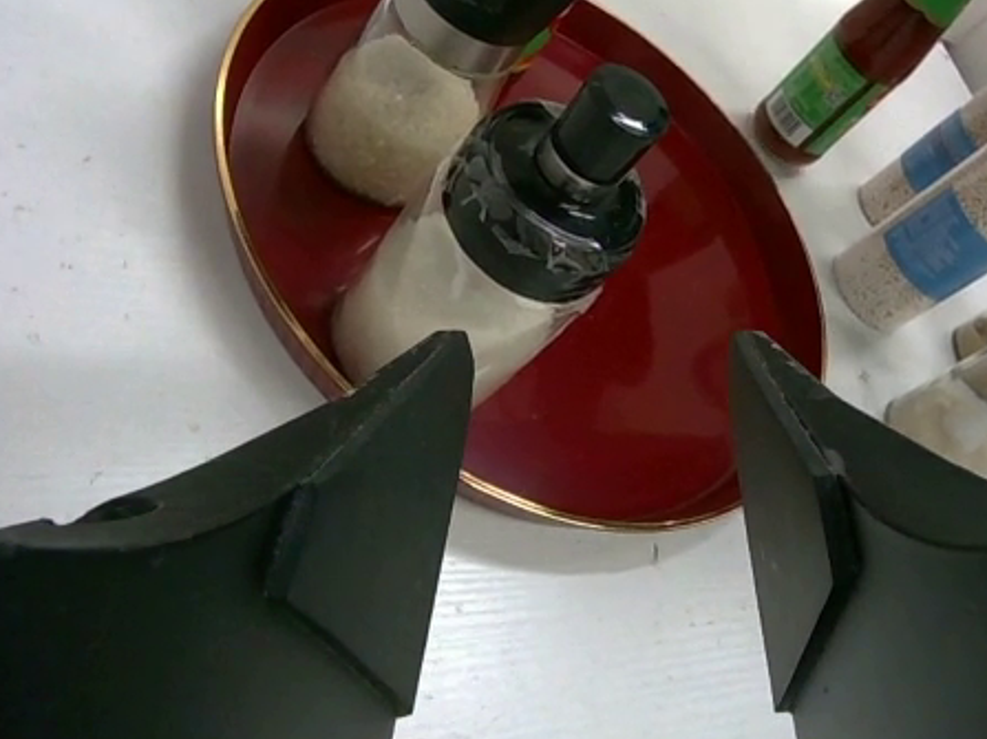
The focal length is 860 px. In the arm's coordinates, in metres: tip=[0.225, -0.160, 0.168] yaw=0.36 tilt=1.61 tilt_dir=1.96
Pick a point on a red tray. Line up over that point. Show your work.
Red tray: pixel (608, 431)
Going straight down, the gripper lands at: (286, 617)
Offset right in the picture ~ 0.105 m
Offset up in the picture ~ 0.093 m
Picture right, in the arm's axes = (cos(yaw), sin(yaw)) = (cos(0.36), sin(0.36)) = (0.936, 0.352)
Picture up, in the arm's axes = (-sin(yaw), cos(yaw)) = (-0.352, 0.936)
Move = offset right * picture right + offset up * picture up = 0.105 * (0.936, 0.352) + 0.093 * (-0.352, 0.936) = (0.066, 0.124) m
New position = tip + move = (0.225, -0.160) + (0.066, 0.124) = (0.291, -0.036) m
Distance to move = sqrt(0.066**2 + 0.124**2) = 0.140 m
Already lined up (within 0.02 m)? 0.140 >= 0.02, so no
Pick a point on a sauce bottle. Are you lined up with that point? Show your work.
Sauce bottle: pixel (884, 38)
Going straight down, the gripper lands at: (286, 617)
Offset right in the picture ~ 0.210 m
Offset up in the picture ~ 0.323 m
Picture right, in the arm's axes = (cos(yaw), sin(yaw)) = (cos(0.36), sin(0.36)) = (0.936, 0.352)
Picture up, in the arm's axes = (-sin(yaw), cos(yaw)) = (-0.352, 0.936)
Move = offset right * picture right + offset up * picture up = 0.210 * (0.936, 0.352) + 0.323 * (-0.352, 0.936) = (0.083, 0.376) m
New position = tip + move = (0.225, -0.160) + (0.083, 0.376) = (0.308, 0.216) m
Distance to move = sqrt(0.083**2 + 0.376**2) = 0.385 m
Lined up (within 0.02 m)? 0.385 >= 0.02, so no
